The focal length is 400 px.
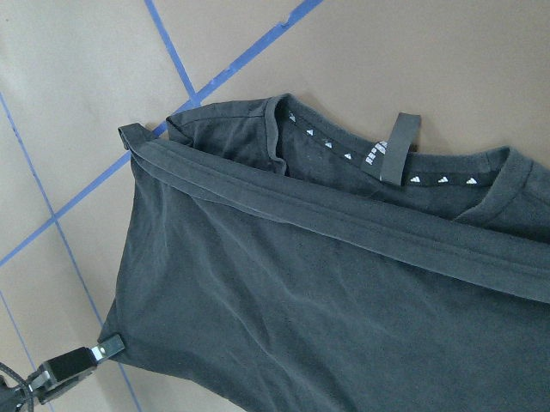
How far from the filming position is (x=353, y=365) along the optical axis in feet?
1.237

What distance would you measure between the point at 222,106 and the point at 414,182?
19.6 cm

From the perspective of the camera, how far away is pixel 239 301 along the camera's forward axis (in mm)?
445

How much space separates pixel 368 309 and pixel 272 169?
15.3cm

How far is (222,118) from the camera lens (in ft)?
1.288

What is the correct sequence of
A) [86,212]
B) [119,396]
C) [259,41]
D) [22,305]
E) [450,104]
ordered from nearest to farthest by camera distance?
[450,104], [259,41], [86,212], [119,396], [22,305]

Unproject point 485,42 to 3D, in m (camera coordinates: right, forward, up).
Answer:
(0.136, 0.257, 0.105)

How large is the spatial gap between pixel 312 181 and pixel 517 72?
169 millimetres

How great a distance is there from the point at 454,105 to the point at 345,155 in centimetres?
8.9

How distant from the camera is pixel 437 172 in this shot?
0.959ft

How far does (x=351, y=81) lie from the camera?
31.3 cm

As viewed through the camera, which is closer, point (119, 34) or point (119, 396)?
point (119, 34)

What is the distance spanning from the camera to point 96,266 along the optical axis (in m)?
0.620

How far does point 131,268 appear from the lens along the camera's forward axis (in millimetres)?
557

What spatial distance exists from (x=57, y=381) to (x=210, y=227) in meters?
0.287

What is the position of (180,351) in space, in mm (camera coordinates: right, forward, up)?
(-129, 536, -198)

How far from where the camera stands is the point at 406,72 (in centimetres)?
28.9

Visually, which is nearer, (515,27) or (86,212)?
(515,27)

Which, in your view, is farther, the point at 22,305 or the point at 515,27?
the point at 22,305

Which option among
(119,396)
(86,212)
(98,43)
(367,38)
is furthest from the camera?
(119,396)

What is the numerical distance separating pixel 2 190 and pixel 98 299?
1.046ft

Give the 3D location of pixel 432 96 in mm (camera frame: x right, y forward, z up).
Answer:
(112, 283, 77)

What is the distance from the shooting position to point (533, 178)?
0.260m
